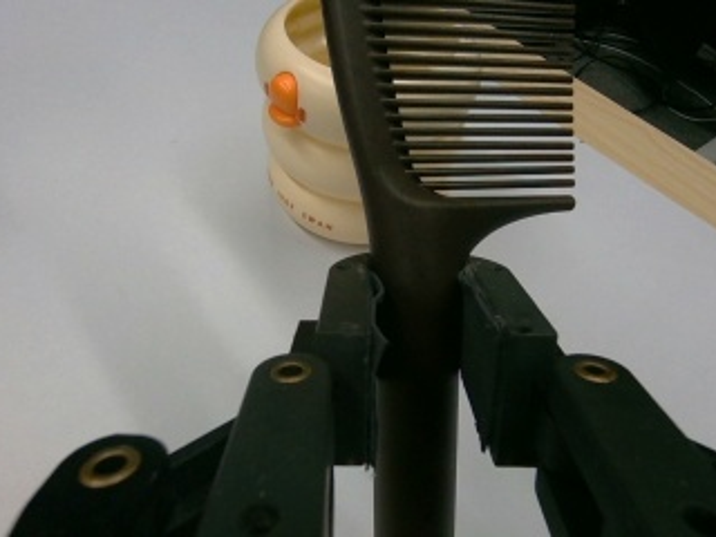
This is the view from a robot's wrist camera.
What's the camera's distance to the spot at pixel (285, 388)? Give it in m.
Roughly 0.068m.

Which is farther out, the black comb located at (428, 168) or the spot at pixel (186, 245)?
The spot at pixel (186, 245), I'd say.

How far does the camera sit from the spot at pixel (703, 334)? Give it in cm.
Around 24.6cm.

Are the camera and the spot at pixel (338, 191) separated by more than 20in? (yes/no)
no

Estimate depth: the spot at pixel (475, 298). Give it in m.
0.087m or so.

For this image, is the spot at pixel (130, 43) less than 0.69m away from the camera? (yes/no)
yes

